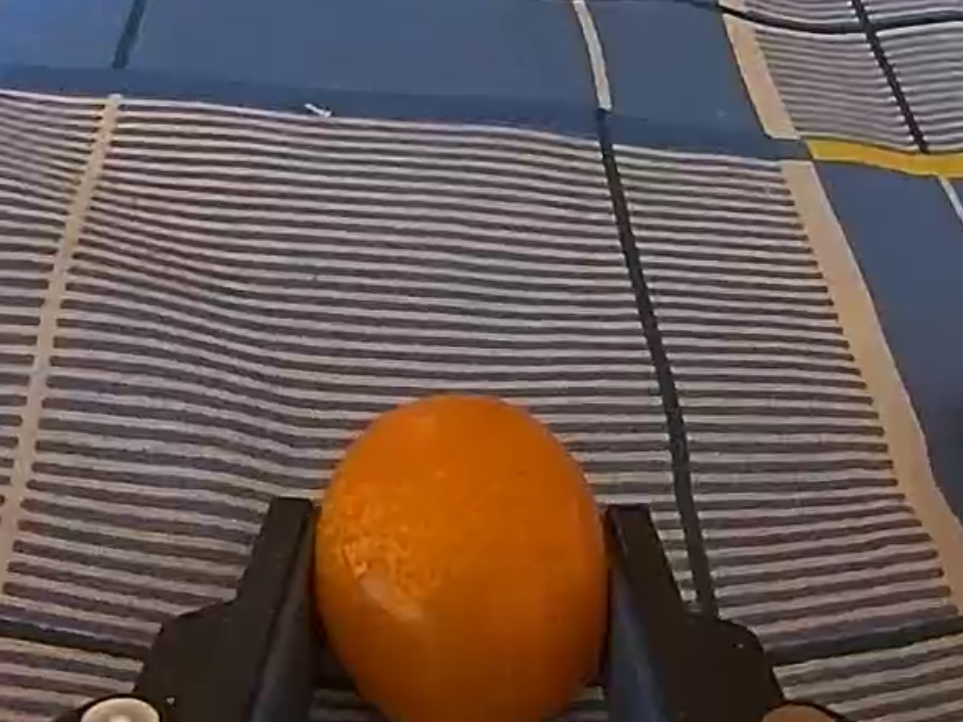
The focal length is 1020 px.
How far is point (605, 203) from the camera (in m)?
0.182
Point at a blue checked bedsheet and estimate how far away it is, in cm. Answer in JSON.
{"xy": [32, 123], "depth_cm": 17.1}
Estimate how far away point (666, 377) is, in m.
0.156
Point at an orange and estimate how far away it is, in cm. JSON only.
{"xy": [457, 535], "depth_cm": 10.1}
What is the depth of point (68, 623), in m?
0.113
